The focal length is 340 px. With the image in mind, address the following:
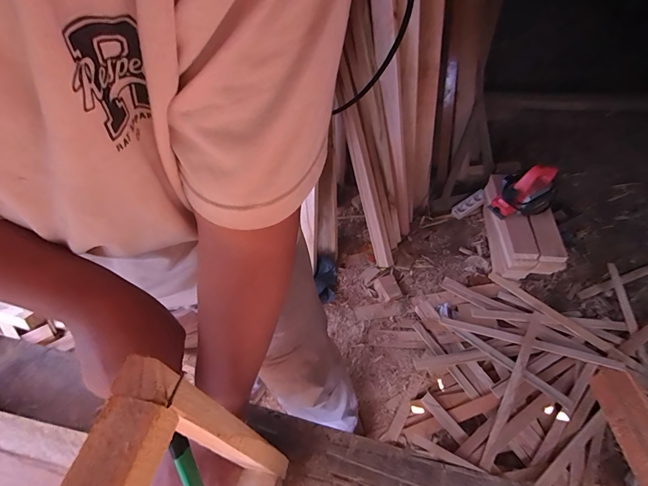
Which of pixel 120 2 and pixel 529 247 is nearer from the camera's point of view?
pixel 120 2

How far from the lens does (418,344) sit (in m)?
1.134

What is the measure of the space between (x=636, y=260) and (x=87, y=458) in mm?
1560

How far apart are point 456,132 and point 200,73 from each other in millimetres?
1616

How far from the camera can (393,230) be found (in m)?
1.404

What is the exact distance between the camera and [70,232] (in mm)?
269

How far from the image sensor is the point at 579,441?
886mm

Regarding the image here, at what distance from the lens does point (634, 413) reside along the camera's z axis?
38.3cm

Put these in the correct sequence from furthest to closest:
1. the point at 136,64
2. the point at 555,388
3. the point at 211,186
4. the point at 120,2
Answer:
the point at 555,388 > the point at 211,186 > the point at 136,64 > the point at 120,2

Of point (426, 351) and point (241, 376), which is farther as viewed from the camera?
point (426, 351)

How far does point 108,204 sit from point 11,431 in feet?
1.486

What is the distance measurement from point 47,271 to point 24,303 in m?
0.034

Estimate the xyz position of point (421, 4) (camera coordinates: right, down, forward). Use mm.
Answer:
(328, -801, 1143)

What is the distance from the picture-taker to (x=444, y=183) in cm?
154.7

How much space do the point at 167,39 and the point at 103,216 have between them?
0.141m

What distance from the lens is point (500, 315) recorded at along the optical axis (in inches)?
44.75

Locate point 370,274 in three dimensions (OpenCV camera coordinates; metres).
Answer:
(0.183, 0.127, 1.344)

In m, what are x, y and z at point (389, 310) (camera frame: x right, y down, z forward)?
(0.239, 0.245, 1.236)

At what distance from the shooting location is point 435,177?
154.9 centimetres

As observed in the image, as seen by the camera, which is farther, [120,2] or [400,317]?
[400,317]

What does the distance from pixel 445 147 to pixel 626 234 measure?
2.490ft

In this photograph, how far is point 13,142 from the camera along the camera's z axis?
0.198 meters

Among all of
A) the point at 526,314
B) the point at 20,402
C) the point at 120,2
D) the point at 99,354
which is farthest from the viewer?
the point at 526,314
